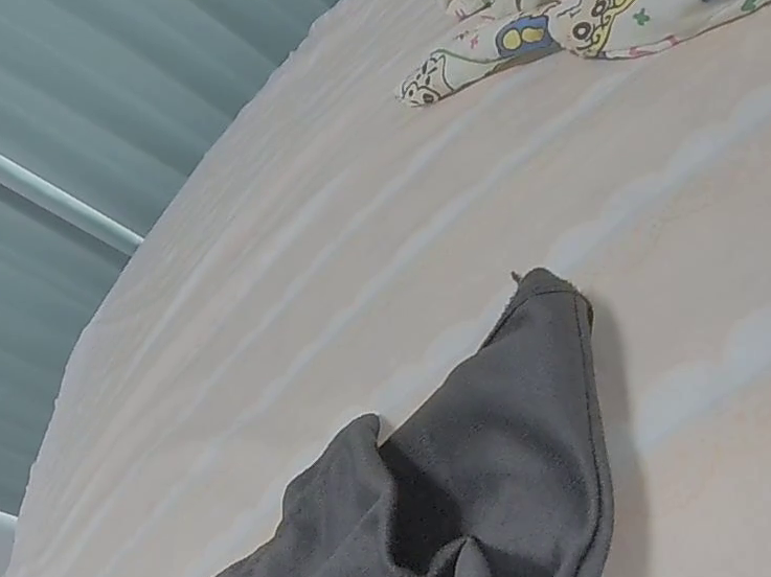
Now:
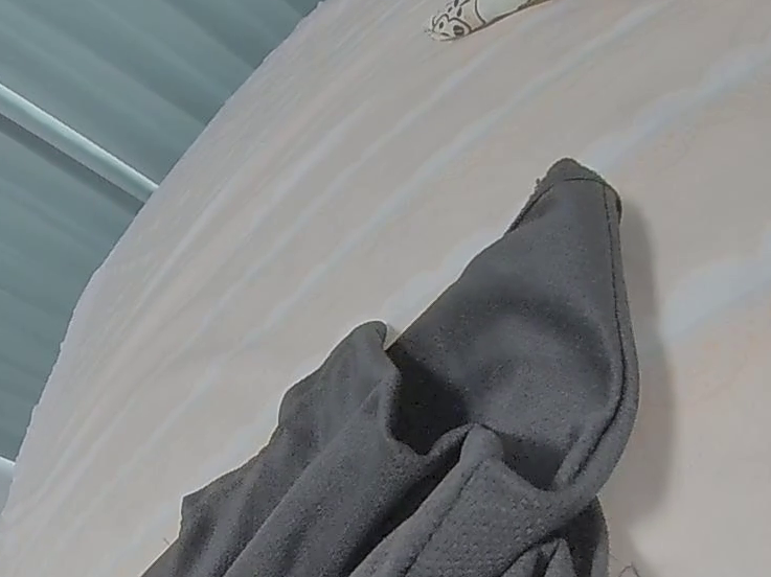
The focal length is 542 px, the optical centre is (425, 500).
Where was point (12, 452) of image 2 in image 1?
[12, 508]
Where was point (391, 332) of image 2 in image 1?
[384, 428]
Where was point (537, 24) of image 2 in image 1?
[504, 93]
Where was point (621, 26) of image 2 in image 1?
[587, 100]
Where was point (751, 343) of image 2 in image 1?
[719, 452]
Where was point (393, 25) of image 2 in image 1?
[364, 85]
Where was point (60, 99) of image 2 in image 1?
[41, 157]
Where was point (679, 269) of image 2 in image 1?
[650, 374]
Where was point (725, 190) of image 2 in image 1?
[692, 289]
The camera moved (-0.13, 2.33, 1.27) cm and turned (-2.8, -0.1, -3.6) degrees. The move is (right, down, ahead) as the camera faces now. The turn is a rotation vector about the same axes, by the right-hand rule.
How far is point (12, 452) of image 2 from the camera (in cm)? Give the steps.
Same point in image 1: (12, 508)
Lens distortion: too large to triangulate
Estimated depth ≈ 211.0 cm
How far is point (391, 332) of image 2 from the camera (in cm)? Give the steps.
Same point in image 1: (384, 428)
Lens distortion: small
Without the rotation = (384, 428) rotated by (2.8, 0.1, 3.6) degrees = (390, 398)
Shift in y = 398 - 332 = 66 px
Pixels from centre = 398 - 500 = -102 px
Depth = (focal length × move down - pixels from centre × move ahead) / shift = (542 × 2.33 - (-102) × 1.27) / 66 = (1262.86 - (-129.54)) / 66 = 1392.4 / 66 = 21.1 cm
